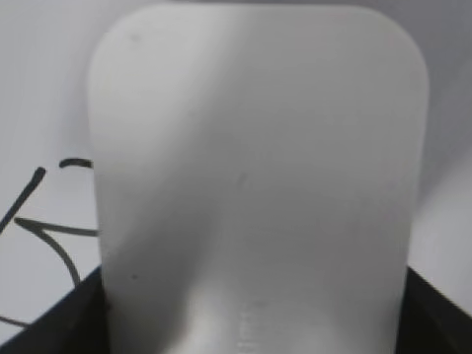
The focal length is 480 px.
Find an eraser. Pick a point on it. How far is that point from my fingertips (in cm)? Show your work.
Where the fingertips would meet: at (249, 289), depth ~ 12.1 cm
Eraser: at (257, 217), depth ~ 9.8 cm
Forward = object depth - fingertip depth = 9.8 - 12.1 = -2.3 cm
Right of the fingertips ~ 0.2 cm
Down from the fingertips ~ -1.9 cm
Straight-line distance = sqrt(forward**2 + right**2 + down**2) = sqrt((-2.3)**2 + 0.2**2 + (-1.9)**2) = 3.0 cm
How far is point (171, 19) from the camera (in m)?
0.09
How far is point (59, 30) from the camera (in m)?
0.14
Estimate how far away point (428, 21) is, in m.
0.13
